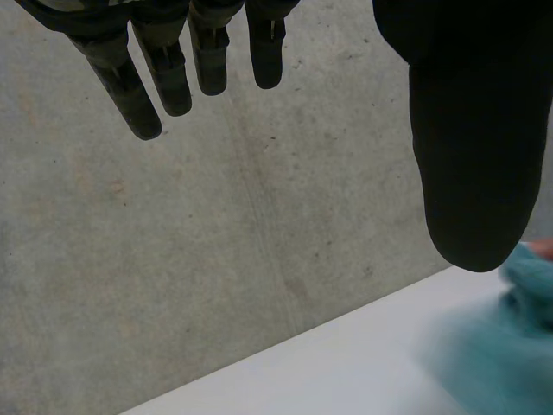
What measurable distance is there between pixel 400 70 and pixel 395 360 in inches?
25.69

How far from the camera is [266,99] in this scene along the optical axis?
2.362ft

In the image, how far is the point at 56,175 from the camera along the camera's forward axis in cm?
60.5

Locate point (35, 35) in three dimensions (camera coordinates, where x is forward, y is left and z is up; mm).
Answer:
(591, 424, 308)

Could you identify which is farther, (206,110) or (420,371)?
(206,110)

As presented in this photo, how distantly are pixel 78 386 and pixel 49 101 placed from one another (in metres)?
0.52

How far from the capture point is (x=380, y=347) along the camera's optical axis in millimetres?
633

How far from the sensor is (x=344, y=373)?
1.942ft

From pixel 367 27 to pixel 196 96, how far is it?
44.1cm

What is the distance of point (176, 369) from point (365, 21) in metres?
0.87

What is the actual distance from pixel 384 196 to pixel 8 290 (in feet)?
2.54

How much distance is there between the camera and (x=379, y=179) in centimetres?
80.3

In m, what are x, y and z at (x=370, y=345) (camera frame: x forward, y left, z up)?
(0.645, -0.178, -0.258)

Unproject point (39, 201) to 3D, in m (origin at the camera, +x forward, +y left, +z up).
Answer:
(0.597, 0.423, 0.015)

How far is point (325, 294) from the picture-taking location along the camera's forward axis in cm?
76.2

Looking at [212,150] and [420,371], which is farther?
[212,150]

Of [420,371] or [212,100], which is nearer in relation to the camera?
[420,371]

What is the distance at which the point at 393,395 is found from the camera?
0.52 m

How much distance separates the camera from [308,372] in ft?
2.02

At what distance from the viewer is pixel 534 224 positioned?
97.2 centimetres

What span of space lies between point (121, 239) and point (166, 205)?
103 millimetres
